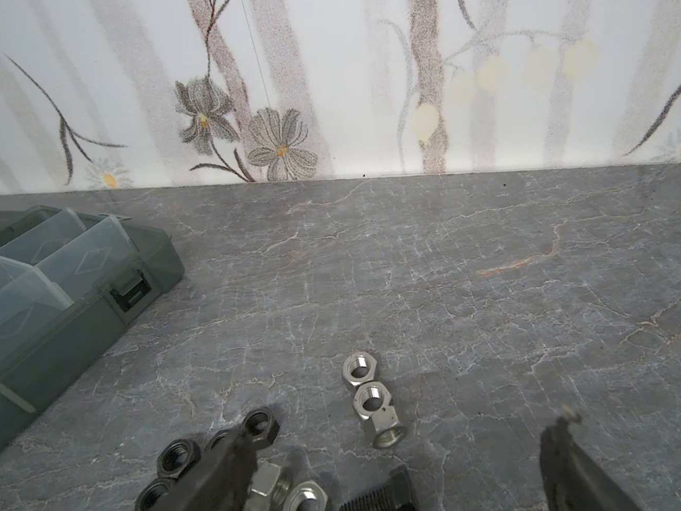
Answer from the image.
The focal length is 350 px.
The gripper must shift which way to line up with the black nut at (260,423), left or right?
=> left
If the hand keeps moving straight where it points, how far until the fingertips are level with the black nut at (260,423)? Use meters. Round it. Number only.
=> 0.10
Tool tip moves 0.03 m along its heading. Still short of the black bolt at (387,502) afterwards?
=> yep
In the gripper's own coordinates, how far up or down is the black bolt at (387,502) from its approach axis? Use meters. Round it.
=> down 0.10
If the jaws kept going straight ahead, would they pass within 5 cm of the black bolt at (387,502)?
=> nope
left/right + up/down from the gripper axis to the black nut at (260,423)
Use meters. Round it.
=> left 0.09, then down 0.12
